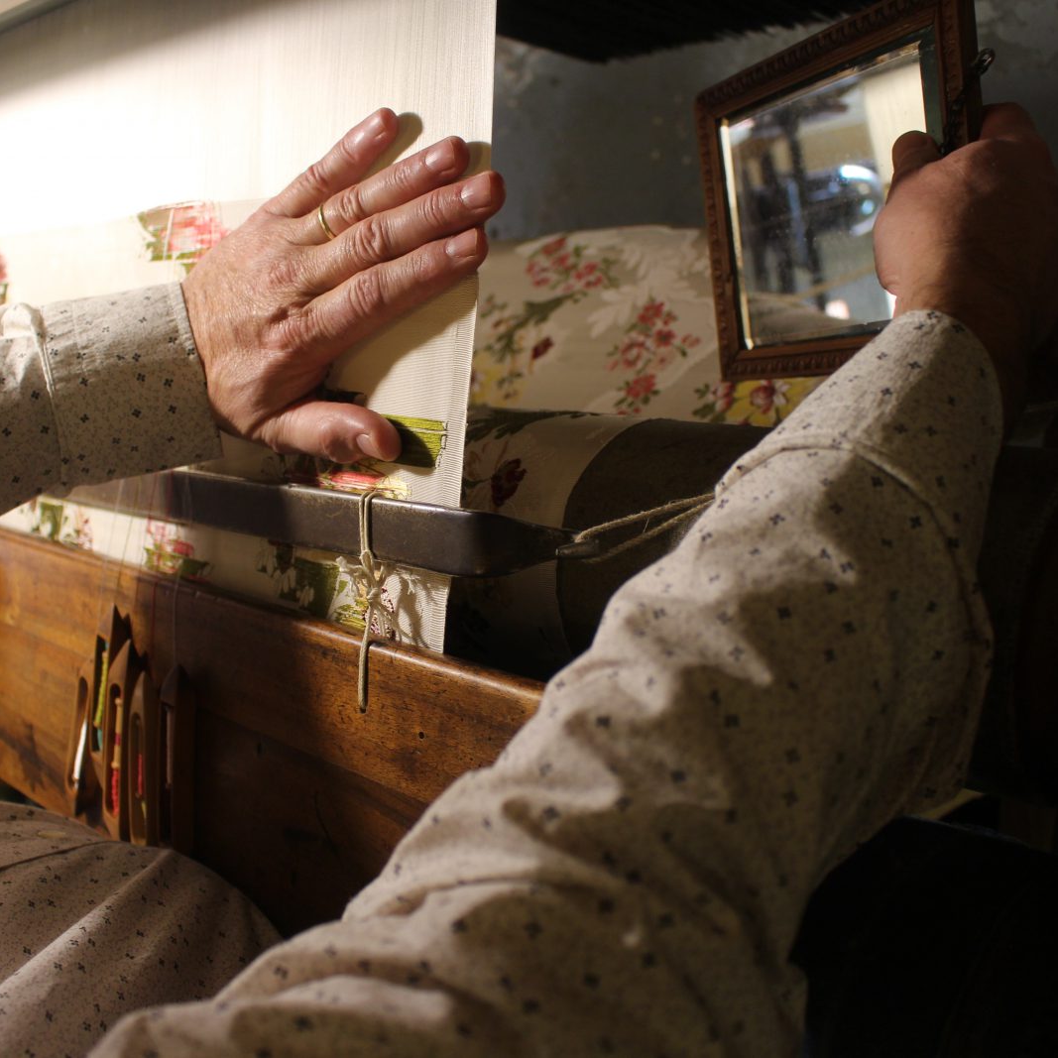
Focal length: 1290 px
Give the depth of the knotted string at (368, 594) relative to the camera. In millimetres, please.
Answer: 865 millimetres
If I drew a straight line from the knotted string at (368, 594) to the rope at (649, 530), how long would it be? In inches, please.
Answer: 8.2 inches
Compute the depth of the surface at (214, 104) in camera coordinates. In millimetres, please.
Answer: 1017 millimetres
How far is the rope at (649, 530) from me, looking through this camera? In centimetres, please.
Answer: 76.5 centimetres
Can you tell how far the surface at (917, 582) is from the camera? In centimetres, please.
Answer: 59.3 centimetres
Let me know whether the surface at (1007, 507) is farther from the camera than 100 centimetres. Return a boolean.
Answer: False
